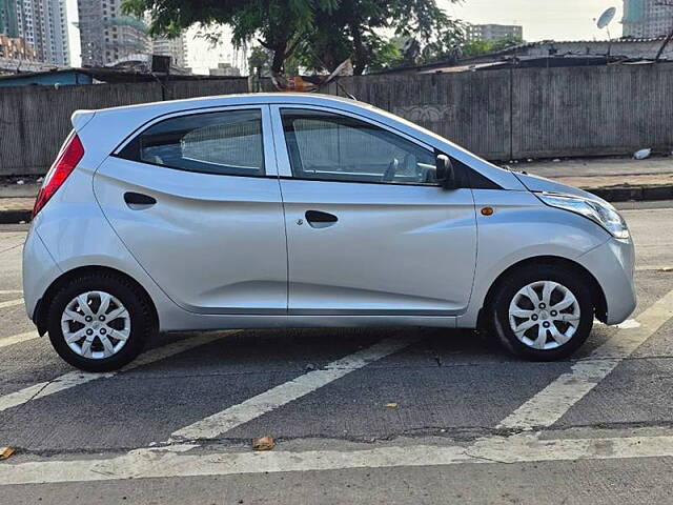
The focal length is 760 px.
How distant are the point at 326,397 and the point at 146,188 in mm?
1734

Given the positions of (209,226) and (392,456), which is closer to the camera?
(392,456)

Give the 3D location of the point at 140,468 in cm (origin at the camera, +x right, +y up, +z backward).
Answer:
(-95, -105, -370)

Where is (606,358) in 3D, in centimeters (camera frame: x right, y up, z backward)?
(179, -70, -507)

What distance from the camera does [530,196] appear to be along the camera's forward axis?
16.1ft

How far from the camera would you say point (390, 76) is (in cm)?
1761

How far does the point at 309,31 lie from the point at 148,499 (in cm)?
2242

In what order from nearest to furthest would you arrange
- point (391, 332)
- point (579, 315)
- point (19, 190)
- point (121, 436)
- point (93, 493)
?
1. point (93, 493)
2. point (121, 436)
3. point (579, 315)
4. point (391, 332)
5. point (19, 190)

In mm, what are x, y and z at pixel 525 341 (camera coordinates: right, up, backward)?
(1221, -575, -4941)

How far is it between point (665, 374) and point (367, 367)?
1860 mm

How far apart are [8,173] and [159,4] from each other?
7.89m

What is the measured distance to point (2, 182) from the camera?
17812mm

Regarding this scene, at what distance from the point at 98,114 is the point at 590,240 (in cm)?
331

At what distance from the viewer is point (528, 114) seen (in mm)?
17812

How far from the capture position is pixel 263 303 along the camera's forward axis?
4934 millimetres

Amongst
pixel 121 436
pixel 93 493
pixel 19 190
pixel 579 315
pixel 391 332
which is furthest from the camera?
pixel 19 190

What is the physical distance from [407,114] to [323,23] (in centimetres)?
928

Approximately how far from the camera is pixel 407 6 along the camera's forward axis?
28.8 m

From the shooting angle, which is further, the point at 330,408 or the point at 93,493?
the point at 330,408

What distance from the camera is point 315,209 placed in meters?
4.80

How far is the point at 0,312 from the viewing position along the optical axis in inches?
266

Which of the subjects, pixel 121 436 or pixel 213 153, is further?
pixel 213 153

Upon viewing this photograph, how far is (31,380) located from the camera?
16.4ft
